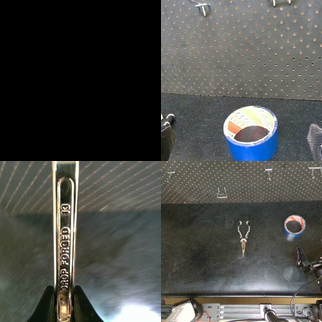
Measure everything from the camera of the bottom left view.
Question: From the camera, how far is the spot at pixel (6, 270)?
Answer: 12.7 in.

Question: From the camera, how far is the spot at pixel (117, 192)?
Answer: 11.8 in.

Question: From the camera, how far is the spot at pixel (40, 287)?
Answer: 12.3 in.

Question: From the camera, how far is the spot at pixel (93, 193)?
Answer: 12.0 in.

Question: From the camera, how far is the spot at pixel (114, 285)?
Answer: 12.0 in.

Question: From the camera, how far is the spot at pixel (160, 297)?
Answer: 11.7 in.

